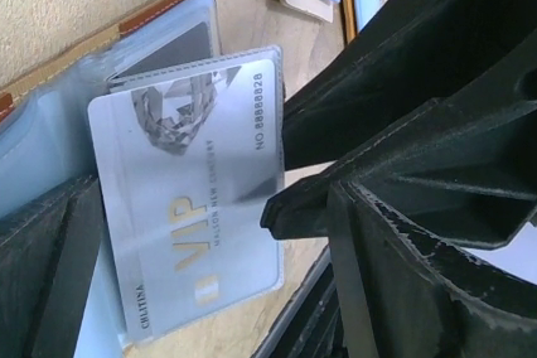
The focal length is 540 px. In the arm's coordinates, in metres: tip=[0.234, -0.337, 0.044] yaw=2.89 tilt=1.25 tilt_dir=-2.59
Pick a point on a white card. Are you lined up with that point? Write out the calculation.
White card: pixel (187, 131)
Spot straight below the gripper: (172, 185)
Gap right in the image ≈ 0.001 m
Gap up in the image ≈ 0.015 m
Image right, in the arm's axes = (cos(yaw), sin(yaw)) = (cos(2.89), sin(2.89)) = (-0.969, 0.249)
Image up, in the arm's axes = (-sin(yaw), cos(yaw)) = (-0.249, -0.969)
Move = gap right * image right + gap up * image up = 0.001 * (-0.969, 0.249) + 0.015 * (-0.249, -0.969) = (-0.005, -0.014) m
Goal = tip + move = (0.234, -0.337) + (-0.005, -0.014) = (0.229, -0.351) m
Length of the move = sqrt((-0.005)^2 + (-0.014)^2) = 0.015 m
Lined up (within 0.02 m)? 0.015 < 0.02, so yes
